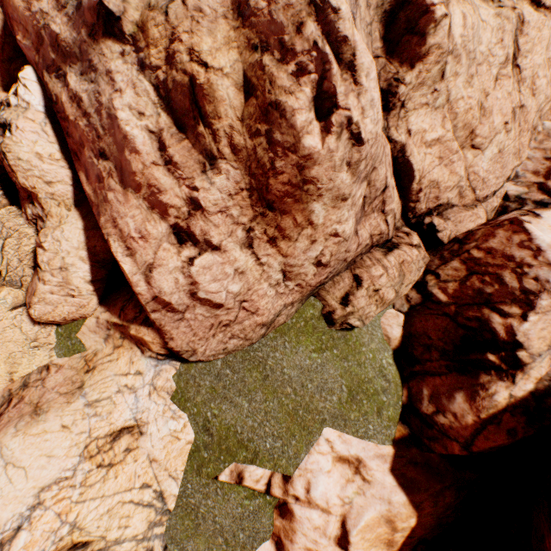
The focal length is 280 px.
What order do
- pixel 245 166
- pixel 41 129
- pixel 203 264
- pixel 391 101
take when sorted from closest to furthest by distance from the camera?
pixel 245 166, pixel 203 264, pixel 391 101, pixel 41 129

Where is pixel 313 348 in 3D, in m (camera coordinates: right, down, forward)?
(0.88, 1.68, 6.36)

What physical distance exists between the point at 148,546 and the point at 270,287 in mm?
6081

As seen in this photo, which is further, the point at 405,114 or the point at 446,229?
the point at 446,229

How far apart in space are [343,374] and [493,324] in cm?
317

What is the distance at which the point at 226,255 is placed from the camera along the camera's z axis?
5.11 metres

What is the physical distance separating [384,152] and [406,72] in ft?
5.24

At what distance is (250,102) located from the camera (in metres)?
4.29

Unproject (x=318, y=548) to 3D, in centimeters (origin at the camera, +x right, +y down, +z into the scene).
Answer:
(90, 566, 571)

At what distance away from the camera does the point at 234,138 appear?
4438 mm

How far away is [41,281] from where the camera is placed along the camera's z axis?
616 cm

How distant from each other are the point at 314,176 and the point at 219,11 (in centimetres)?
293

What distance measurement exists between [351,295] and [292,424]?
125 inches

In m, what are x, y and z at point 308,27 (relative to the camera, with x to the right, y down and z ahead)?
(0.45, -3.38, 3.75)

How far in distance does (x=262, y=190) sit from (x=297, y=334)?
3.39 meters

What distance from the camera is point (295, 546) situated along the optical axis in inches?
232

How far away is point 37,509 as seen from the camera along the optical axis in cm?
470

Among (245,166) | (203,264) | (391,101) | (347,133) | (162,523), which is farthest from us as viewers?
(162,523)

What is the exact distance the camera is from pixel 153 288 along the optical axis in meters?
5.36

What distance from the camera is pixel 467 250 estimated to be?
6527mm

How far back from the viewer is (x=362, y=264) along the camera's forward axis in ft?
21.1

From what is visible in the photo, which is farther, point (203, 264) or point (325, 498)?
point (325, 498)
